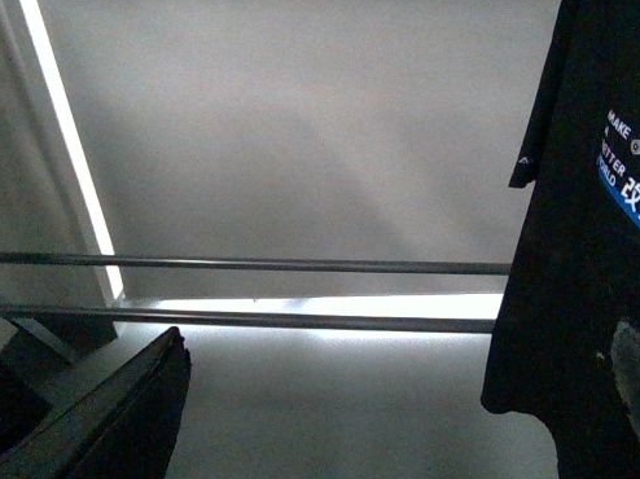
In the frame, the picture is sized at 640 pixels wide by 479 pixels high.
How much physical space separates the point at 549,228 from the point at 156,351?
0.702 m

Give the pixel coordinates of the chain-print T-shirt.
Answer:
(577,291)

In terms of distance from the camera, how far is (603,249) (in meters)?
0.602

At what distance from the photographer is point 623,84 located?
1.775 feet

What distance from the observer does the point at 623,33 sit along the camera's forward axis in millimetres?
525

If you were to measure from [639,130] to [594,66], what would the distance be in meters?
0.107

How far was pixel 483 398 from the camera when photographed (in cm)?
93.2

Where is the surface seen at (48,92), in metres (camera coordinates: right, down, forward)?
(-0.711, -0.386, 1.365)

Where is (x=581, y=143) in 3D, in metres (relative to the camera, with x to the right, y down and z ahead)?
(0.328, -0.121, 0.626)

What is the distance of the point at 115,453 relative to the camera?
0.077 metres

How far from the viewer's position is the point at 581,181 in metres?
0.641

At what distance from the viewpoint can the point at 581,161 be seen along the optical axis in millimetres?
633

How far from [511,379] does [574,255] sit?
297 millimetres

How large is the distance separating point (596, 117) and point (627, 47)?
0.093 metres

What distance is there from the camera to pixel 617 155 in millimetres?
561
